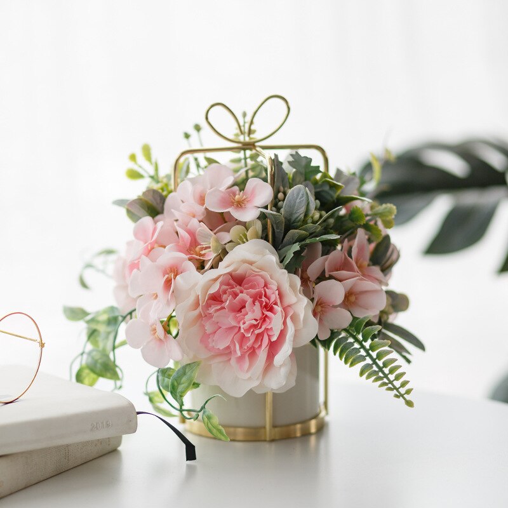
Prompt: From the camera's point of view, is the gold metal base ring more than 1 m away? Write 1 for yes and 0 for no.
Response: 0

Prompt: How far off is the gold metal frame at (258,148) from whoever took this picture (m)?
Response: Estimated at 0.718 m.

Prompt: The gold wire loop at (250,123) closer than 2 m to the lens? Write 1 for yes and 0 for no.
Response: 1

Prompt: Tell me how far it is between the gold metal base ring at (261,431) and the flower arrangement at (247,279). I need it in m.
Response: It's about 0.126 m.

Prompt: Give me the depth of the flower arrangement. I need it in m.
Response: It's roughly 0.631 m from the lens.

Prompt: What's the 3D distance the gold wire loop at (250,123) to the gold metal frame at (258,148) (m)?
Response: Around 0.020 m, point to point.

